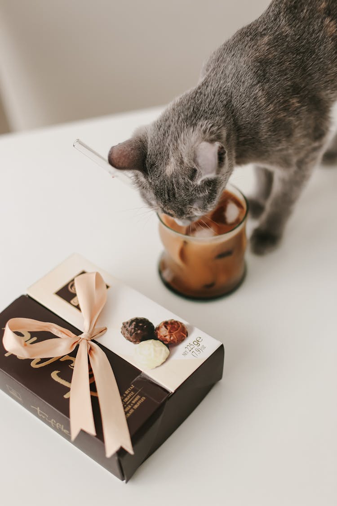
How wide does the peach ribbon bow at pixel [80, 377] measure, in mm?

89 millimetres

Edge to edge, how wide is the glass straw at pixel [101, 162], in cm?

0.9 centimetres

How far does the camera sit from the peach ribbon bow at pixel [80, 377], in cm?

73.7 centimetres

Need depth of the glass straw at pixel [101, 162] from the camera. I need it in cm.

81.3 centimetres

